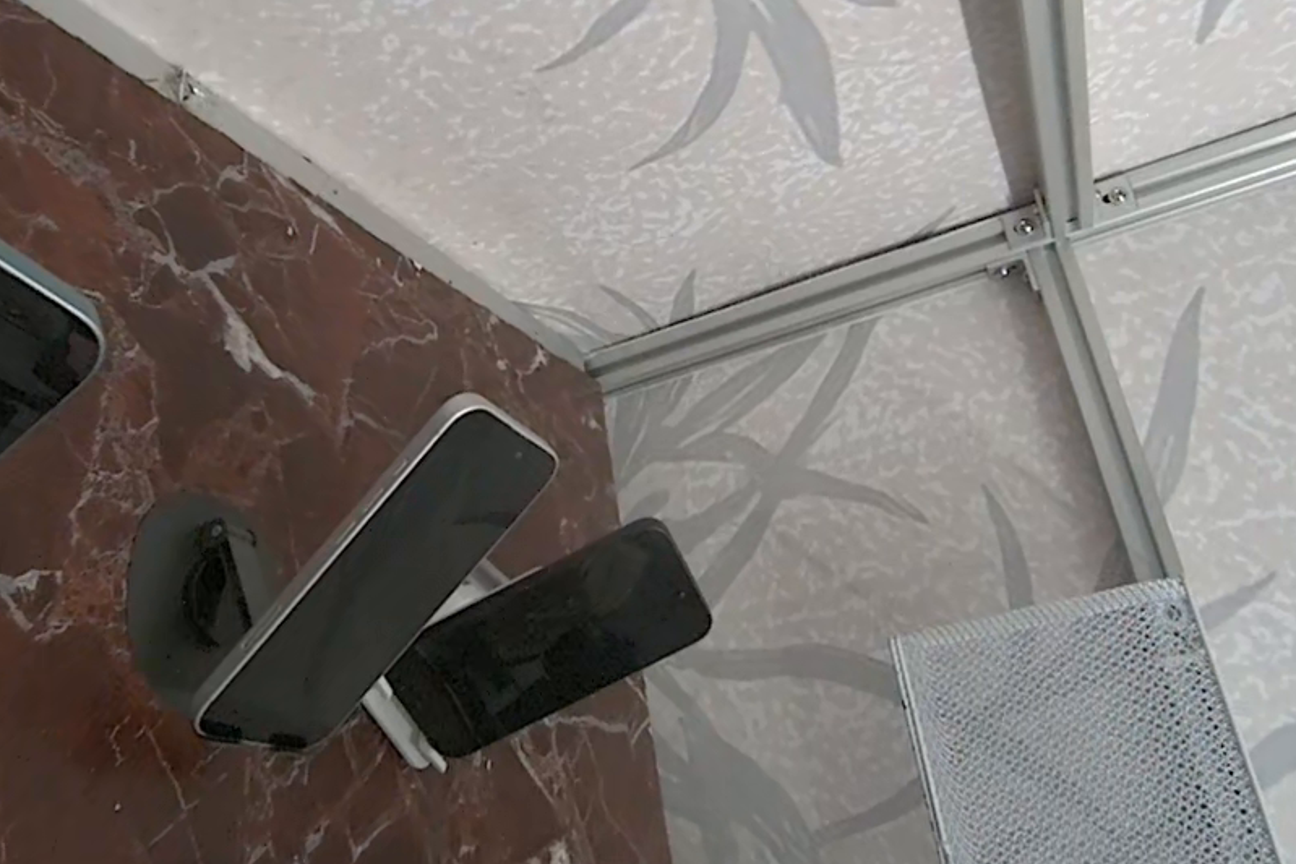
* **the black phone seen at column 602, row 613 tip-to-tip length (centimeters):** 14.5
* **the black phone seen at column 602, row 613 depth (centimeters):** 50.4
